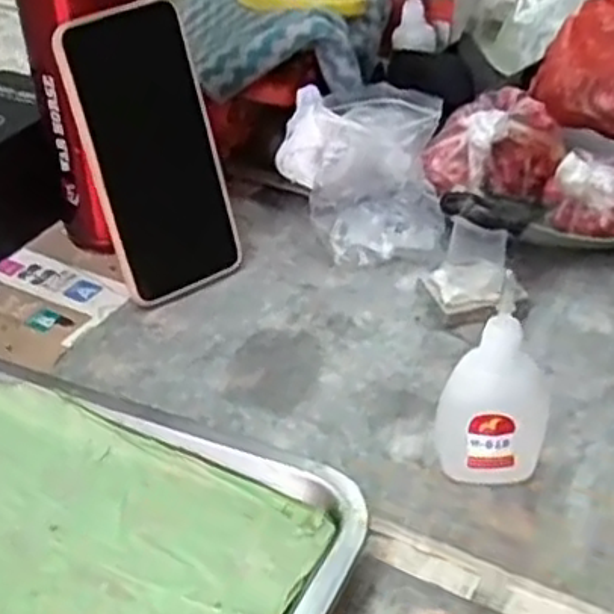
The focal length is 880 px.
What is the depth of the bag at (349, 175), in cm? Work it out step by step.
Edge pixels: (367, 85), (366, 265)
Real span ≈ 11.5 cm
Span in pixels = sqrt((367 - 366)^2 + (265 - 85)^2) = 180 px
Depth = focal length * real span / span in pixels = 880 * 11.5 / 180 = 56.2 cm
